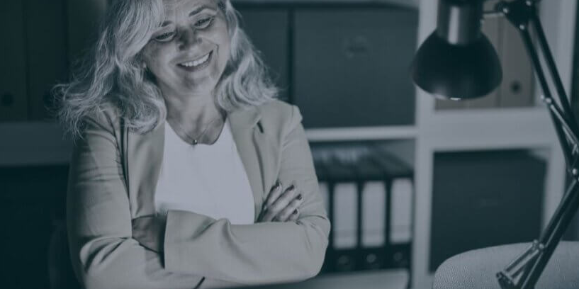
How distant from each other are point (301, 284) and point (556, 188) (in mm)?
1747

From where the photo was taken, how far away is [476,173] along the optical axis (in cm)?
232

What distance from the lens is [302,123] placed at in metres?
2.17

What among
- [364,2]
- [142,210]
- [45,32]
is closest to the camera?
[142,210]

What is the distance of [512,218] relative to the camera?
7.77 feet

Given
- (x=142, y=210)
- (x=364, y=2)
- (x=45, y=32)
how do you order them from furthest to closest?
(x=364, y=2)
(x=45, y=32)
(x=142, y=210)

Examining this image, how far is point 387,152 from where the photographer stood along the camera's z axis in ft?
8.27

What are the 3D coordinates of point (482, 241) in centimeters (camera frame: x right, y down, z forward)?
(66, 33, 236)

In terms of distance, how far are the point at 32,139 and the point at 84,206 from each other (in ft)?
2.25

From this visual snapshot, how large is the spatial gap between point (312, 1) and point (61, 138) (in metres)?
0.99

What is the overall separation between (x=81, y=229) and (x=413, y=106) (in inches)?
46.9

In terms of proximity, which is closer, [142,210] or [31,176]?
[142,210]

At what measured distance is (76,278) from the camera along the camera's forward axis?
4.92 feet

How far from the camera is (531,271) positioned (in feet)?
3.57

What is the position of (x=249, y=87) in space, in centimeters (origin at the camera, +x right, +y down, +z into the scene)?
(-10, -15, 180)

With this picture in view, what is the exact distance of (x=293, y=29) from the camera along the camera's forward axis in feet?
6.88

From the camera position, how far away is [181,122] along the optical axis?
1713mm

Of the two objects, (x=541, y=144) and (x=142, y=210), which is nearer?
(x=142, y=210)

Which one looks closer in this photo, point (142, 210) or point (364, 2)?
point (142, 210)

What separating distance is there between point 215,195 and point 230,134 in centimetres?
17

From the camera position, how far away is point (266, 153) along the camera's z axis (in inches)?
66.7

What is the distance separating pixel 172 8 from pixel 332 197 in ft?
2.86

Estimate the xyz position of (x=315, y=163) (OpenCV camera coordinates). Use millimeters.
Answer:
(87, 64, 2359)
